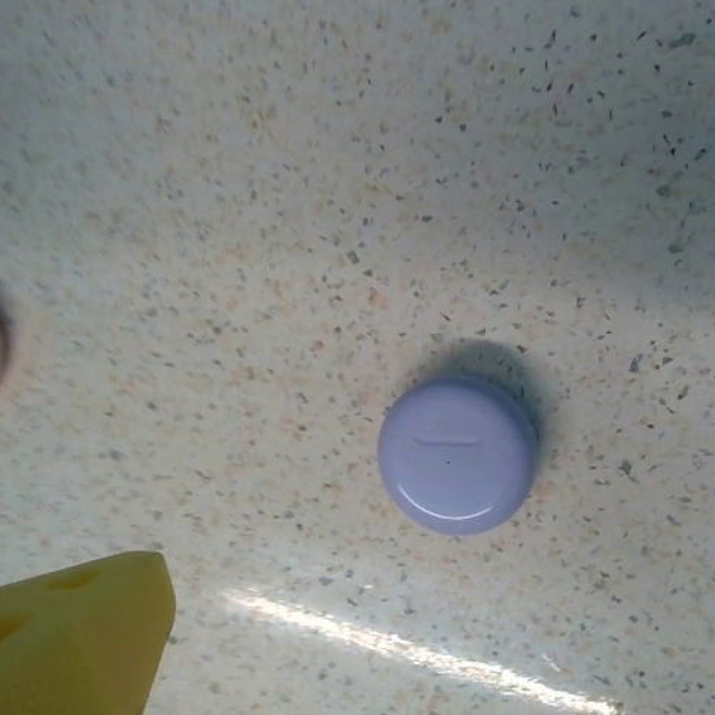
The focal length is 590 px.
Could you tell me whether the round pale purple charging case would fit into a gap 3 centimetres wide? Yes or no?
no
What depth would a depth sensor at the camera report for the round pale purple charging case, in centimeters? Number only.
17.3
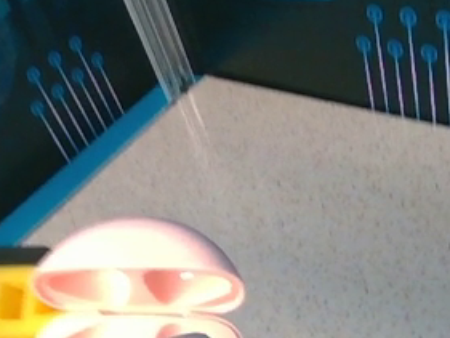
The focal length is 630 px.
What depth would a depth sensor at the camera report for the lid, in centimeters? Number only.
13.3
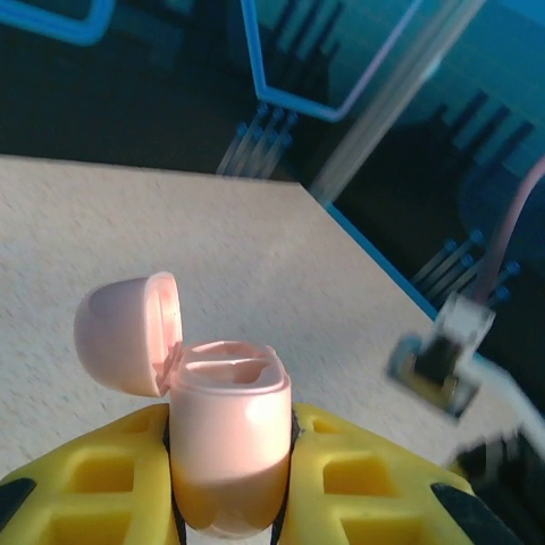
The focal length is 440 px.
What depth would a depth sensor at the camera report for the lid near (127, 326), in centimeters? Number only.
8.5
